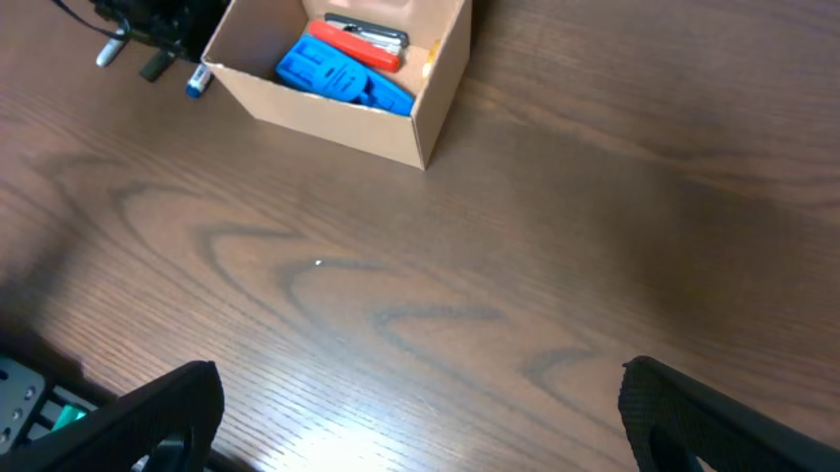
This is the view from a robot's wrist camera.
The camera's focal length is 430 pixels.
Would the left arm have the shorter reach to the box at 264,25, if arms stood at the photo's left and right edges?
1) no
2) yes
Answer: 2)
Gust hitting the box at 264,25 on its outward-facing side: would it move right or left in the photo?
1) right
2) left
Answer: 1)
